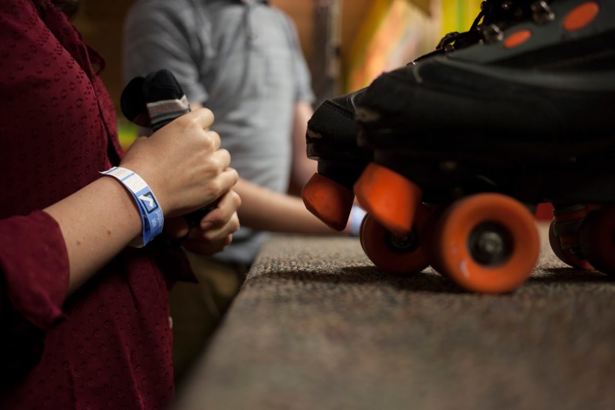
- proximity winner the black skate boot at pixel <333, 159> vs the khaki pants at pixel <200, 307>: the black skate boot
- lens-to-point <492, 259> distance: 403 mm
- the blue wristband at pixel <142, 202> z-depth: 465 mm
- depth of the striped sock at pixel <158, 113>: 528 mm
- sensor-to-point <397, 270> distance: 476 mm
